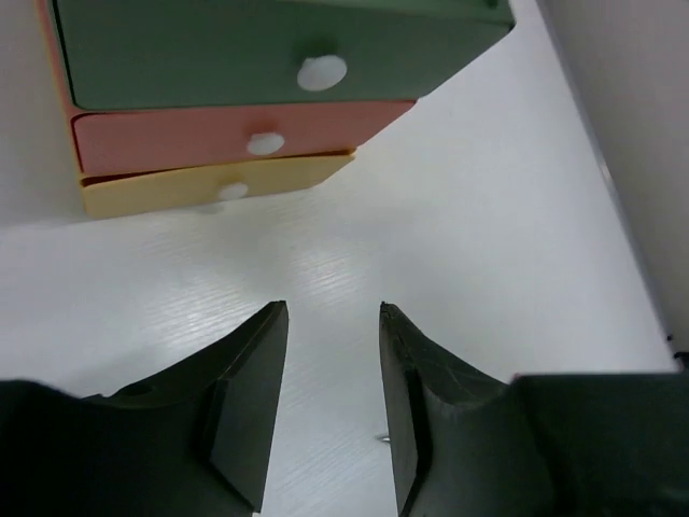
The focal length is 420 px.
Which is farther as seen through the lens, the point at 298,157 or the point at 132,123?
the point at 298,157

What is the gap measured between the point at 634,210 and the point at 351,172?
568mm

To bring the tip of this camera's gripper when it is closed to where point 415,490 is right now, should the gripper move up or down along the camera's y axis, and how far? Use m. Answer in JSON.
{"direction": "down", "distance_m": 0.020}

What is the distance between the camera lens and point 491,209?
0.491 m

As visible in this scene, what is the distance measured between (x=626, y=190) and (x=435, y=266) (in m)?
0.485

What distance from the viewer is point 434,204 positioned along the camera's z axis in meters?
0.449

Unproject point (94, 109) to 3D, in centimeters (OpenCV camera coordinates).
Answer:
(-9.9, -5.8, 16.3)

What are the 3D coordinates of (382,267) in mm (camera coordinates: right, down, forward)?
(32, 8, 401)

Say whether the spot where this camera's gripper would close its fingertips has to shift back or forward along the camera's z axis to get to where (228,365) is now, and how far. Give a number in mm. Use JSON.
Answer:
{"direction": "back", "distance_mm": 61}

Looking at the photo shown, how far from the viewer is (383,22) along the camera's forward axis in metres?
0.167

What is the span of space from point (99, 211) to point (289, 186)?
0.141 meters

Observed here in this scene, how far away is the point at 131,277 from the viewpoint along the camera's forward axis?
0.295 meters

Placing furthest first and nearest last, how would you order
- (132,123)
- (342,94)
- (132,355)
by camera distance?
(132,355), (342,94), (132,123)

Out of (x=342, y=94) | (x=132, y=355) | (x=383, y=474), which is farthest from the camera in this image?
(x=383, y=474)

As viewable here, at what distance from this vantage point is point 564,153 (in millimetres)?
591

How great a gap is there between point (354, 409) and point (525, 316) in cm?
24.4

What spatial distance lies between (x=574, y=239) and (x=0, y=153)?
0.603m

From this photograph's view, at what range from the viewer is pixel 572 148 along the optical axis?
1.977ft

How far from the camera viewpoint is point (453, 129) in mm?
486

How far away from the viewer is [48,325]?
266mm

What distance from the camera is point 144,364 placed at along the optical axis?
0.288 m

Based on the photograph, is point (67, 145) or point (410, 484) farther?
point (67, 145)

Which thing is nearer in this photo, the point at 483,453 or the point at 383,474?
the point at 483,453

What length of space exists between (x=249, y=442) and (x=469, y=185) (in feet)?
1.435

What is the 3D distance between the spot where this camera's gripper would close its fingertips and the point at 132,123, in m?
0.121

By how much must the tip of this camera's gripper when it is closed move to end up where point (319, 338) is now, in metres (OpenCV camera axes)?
(-0.018, 0.048, 0.206)

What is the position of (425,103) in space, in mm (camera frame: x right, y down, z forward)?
(86, -174, 472)
